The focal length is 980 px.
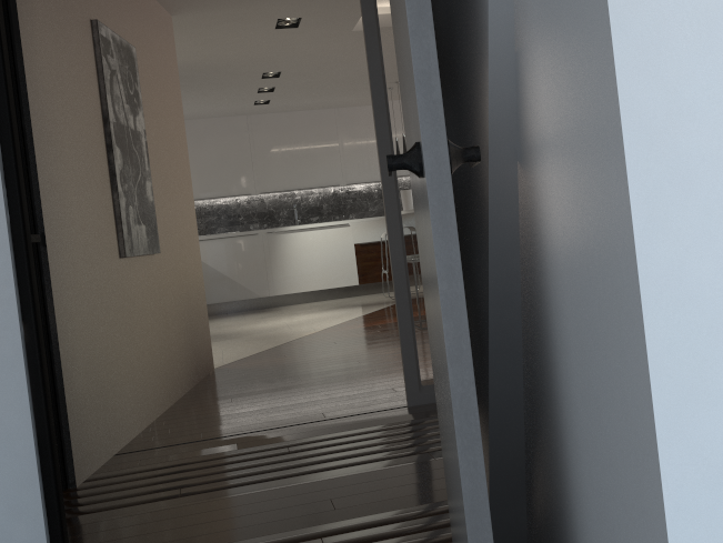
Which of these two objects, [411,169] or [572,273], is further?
[411,169]

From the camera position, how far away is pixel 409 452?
3.74 m

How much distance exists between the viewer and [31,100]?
394cm

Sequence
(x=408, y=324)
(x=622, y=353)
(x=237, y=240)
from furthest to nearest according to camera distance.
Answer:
(x=237, y=240), (x=408, y=324), (x=622, y=353)

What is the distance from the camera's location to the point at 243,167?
508 inches

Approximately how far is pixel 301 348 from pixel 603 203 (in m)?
6.75

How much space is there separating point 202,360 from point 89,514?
324cm

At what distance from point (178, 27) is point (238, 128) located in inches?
216

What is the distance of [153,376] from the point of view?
5.37 meters

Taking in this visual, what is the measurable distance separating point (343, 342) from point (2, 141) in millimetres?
5542

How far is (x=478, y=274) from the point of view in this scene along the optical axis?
2047 millimetres

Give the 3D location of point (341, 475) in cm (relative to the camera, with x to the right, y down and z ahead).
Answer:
(-7, 72, 354)

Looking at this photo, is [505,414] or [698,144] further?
[505,414]

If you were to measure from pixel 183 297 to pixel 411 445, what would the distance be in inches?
113

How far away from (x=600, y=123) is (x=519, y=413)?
123 centimetres

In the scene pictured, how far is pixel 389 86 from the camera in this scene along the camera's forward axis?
463 cm

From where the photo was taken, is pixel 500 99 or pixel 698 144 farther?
pixel 500 99

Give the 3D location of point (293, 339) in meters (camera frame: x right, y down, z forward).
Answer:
(-0.56, 0.57, 8.46)

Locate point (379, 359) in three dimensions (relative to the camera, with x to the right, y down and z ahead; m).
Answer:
(0.12, 0.58, 6.50)

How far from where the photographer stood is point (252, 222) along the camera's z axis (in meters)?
13.3

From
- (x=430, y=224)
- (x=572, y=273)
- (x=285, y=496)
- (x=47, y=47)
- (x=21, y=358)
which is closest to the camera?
(x=572, y=273)

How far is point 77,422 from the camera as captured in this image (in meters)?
4.06

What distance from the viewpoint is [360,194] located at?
13.5 m
